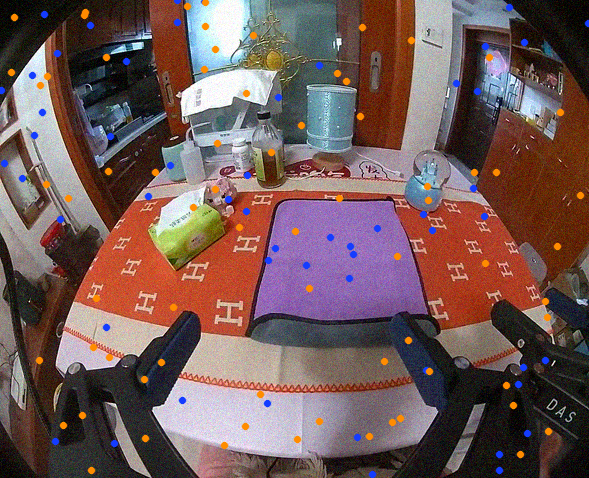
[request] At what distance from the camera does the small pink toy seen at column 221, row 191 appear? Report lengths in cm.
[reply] around 46.8 centimeters
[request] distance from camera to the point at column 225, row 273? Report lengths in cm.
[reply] around 39.6 centimeters
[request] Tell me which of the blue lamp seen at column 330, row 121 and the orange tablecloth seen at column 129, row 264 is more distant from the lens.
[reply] the blue lamp
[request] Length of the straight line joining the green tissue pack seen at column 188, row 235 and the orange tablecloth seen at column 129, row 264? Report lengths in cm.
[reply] around 18.7 centimeters
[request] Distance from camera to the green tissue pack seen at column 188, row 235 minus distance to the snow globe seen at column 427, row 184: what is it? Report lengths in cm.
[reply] around -6.8 centimeters
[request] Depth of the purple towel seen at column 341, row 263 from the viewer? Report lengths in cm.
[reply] around 39.7 centimeters
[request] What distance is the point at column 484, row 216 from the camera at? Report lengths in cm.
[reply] around 48.7 centimeters
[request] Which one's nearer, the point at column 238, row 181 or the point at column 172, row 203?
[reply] the point at column 172, row 203
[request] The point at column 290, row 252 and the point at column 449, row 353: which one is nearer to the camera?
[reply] the point at column 449, row 353
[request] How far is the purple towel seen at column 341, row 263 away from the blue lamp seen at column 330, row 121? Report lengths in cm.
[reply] around 37.6 centimeters
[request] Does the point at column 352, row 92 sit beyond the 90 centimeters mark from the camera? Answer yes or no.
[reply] no
